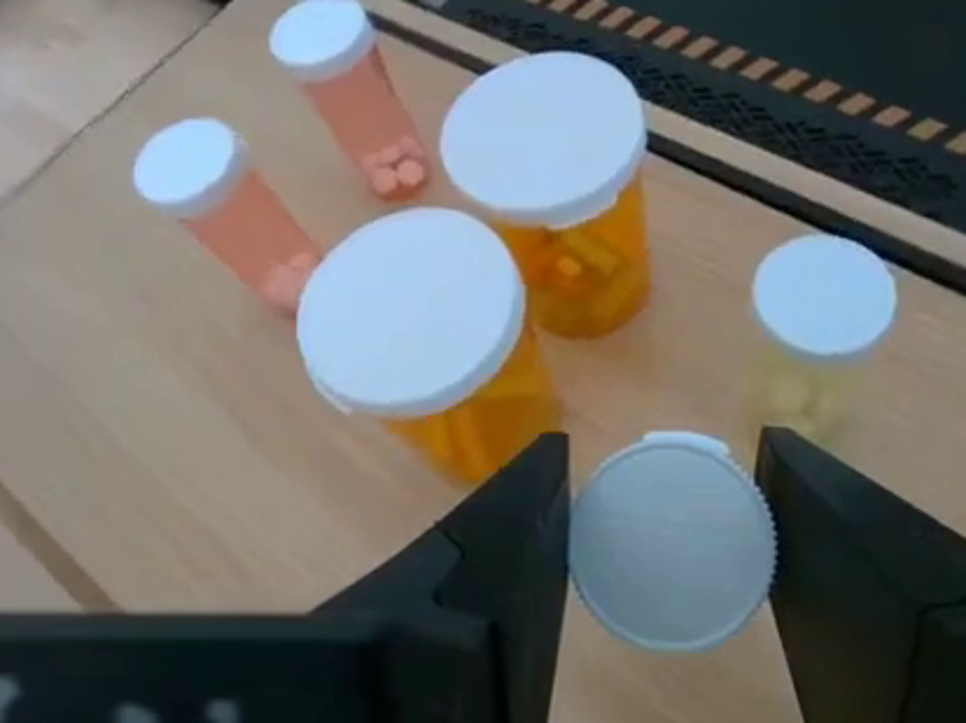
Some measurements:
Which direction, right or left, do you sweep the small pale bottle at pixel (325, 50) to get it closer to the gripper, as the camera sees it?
right
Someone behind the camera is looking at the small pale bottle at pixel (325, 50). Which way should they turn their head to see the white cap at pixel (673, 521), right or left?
right
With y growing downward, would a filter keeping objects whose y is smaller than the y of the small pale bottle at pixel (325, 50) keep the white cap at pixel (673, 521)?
no
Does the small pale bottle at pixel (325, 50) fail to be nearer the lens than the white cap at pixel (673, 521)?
yes
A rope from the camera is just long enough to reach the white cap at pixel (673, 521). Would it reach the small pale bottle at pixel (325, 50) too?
no
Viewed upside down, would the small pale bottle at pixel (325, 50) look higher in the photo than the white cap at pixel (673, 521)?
no
